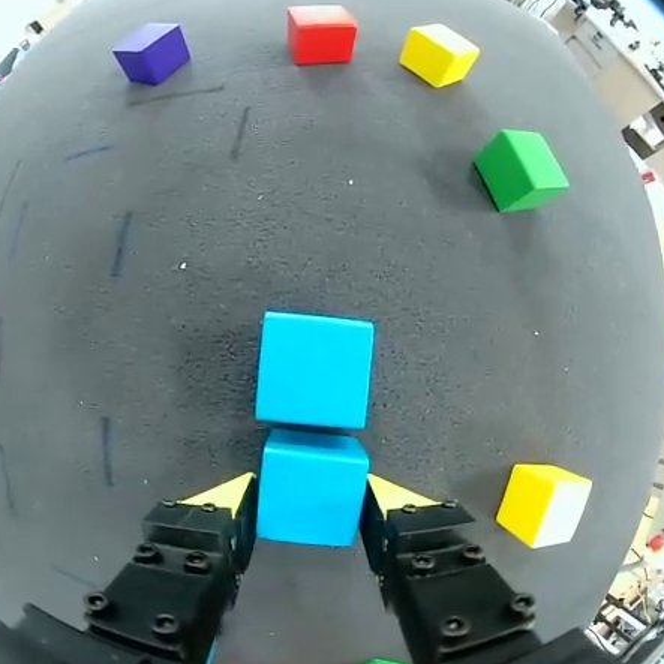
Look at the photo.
Q: If the blue cube at (315,358) stays put and the yellow cube at (544,498) is nudged so they separate, which way is the yellow cube at (544,498) nudged, right or left, as the camera sees it?
A: Right.
Q: If this photo were printed on thin paper and viewed from the printed side, on which side would the green cube at (522,173) be: left or right?
A: Right.
Q: Which direction, left or right, would you tug the green cube at (522,173) to get it nearer the middle of the image?
A: Left.
Q: Hauling the yellow cube at (544,498) over to the blue cube at (315,358), which side of the yellow cube at (544,498) is the trailing side, right or left?
A: Right.
